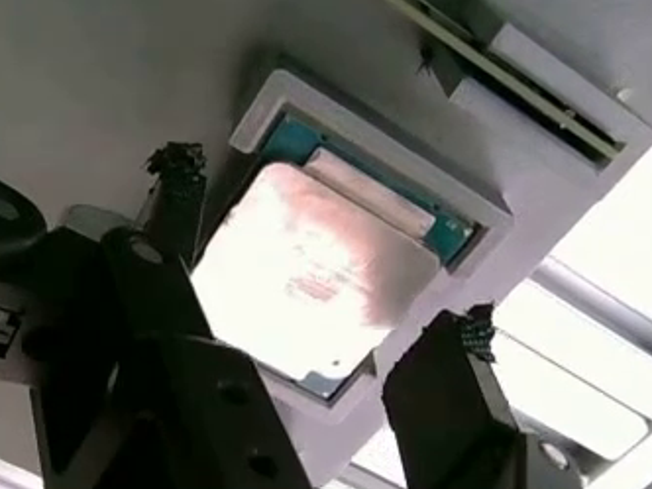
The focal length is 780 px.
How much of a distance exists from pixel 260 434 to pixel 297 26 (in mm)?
95

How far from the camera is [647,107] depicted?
0.164 meters

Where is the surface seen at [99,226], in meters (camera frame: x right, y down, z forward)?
(-0.034, -0.003, 0.117)

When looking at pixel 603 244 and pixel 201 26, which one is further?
pixel 603 244

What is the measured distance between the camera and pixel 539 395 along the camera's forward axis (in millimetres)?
208

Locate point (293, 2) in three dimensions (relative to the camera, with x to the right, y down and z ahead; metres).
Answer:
(-0.006, -0.045, 0.152)

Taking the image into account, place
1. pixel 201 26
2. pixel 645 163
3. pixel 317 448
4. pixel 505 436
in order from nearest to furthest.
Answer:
1. pixel 505 436
2. pixel 201 26
3. pixel 645 163
4. pixel 317 448

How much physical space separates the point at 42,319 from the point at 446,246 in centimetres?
9.0

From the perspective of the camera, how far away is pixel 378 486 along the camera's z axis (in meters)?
0.222

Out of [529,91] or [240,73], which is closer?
[529,91]

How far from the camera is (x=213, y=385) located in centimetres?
8.4

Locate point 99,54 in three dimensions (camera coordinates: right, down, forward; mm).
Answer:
(-45, -37, 154)

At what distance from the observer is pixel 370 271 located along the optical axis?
16.2 centimetres

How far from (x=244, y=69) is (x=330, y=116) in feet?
0.070

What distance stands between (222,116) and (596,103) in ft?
0.230

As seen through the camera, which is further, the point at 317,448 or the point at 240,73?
the point at 317,448

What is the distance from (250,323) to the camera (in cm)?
16.8

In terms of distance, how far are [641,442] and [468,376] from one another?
0.358 feet

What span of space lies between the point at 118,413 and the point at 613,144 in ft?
0.314

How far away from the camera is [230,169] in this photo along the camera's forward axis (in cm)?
16.6

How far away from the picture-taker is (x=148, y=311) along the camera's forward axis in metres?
0.098

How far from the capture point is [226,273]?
0.530ft

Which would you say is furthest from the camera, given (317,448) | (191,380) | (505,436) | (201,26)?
(317,448)
